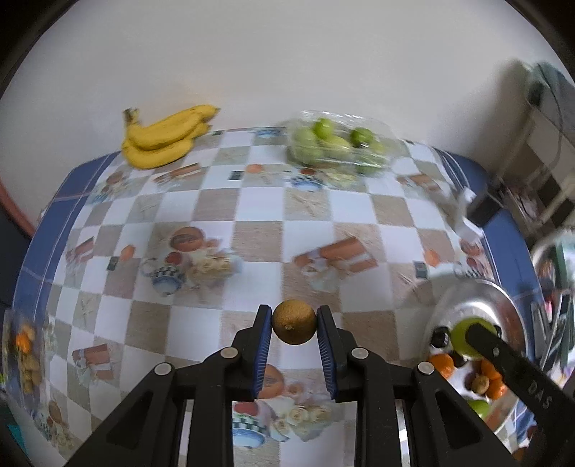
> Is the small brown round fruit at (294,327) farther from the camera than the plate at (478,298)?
no
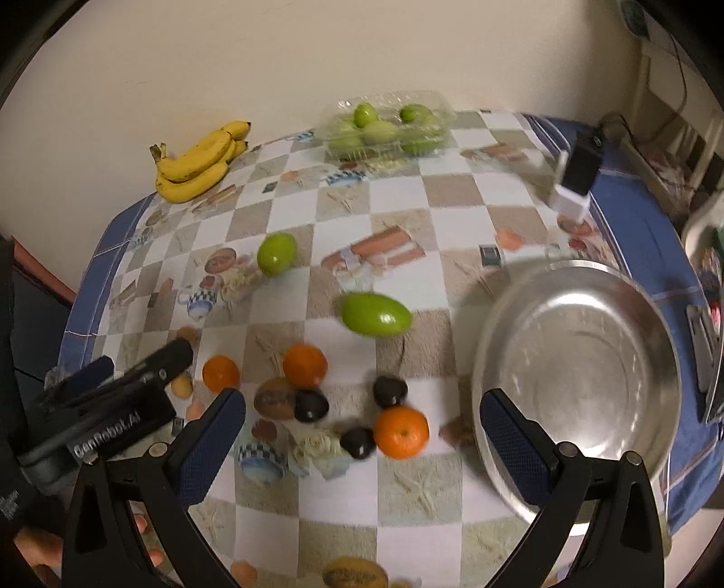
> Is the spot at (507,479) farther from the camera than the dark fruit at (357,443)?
no
